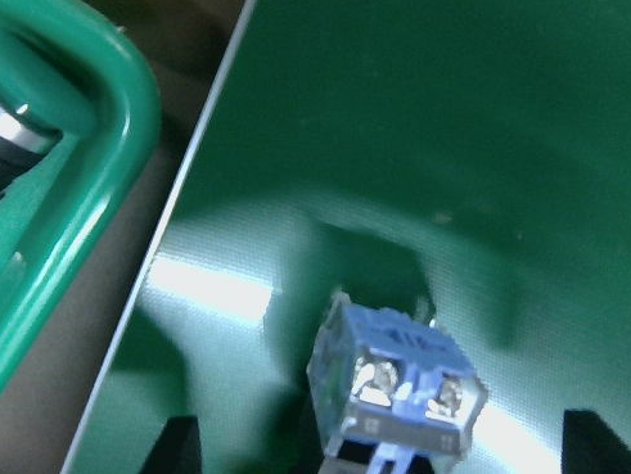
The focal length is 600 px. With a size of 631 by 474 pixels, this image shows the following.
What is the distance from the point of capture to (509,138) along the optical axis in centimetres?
13.7

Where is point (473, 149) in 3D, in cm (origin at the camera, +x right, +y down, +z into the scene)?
(3.7, -2.0, 13.8)

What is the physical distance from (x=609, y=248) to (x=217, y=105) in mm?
102

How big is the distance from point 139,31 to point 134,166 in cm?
4.6

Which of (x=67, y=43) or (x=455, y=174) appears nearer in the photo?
(x=455, y=174)

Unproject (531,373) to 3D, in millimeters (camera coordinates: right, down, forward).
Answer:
(57, 36, 159)

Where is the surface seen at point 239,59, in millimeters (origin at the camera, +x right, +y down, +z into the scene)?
(-16, -38, 126)

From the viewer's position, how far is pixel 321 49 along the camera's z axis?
0.417ft

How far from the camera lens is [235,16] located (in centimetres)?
18.9

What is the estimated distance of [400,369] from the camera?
4.96 inches

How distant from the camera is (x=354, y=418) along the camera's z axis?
0.409ft

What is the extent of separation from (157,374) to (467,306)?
0.079 metres

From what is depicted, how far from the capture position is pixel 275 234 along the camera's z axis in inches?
5.51

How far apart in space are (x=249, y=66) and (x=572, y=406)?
124mm

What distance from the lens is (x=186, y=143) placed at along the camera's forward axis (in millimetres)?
201

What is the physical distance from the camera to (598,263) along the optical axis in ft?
0.493

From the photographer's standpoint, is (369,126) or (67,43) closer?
(369,126)

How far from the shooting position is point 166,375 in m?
0.150

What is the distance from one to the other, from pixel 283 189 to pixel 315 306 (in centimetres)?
3.1

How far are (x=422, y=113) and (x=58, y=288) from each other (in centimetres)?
12.3
